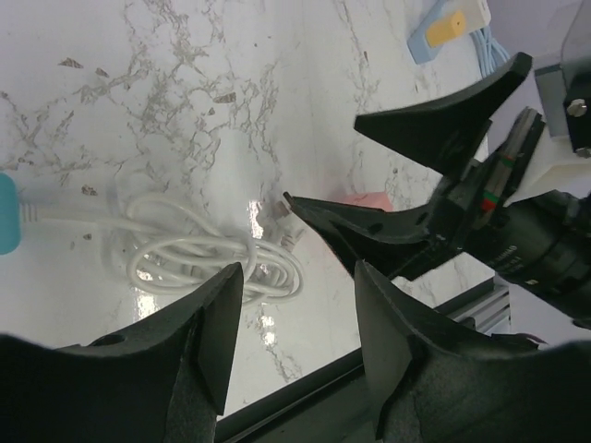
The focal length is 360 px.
[request] Which is farther out, the table at column 295, row 341 or the spot at pixel column 16, row 236?
Options: the spot at pixel column 16, row 236 | the table at column 295, row 341
[reply] the table at column 295, row 341
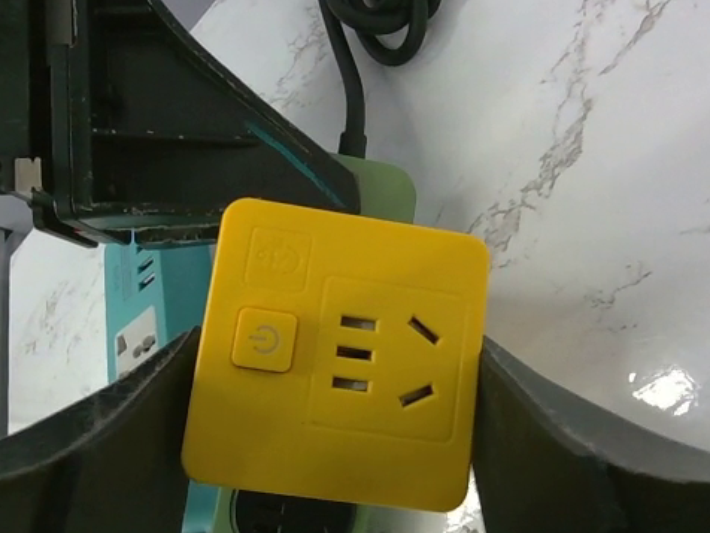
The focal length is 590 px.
[request] Which is farther out, the spot at pixel column 137, row 433 or the yellow plug at column 336, row 353?
Options: the spot at pixel column 137, row 433 | the yellow plug at column 336, row 353
[reply] the yellow plug at column 336, row 353
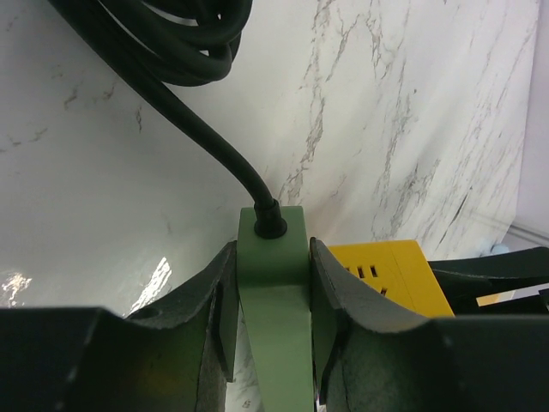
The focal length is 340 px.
[request] Which is farther out, the yellow plug at column 390, row 266 or the spot at pixel column 189, row 323?
Options: the yellow plug at column 390, row 266 | the spot at pixel column 189, row 323
[reply] the yellow plug at column 390, row 266
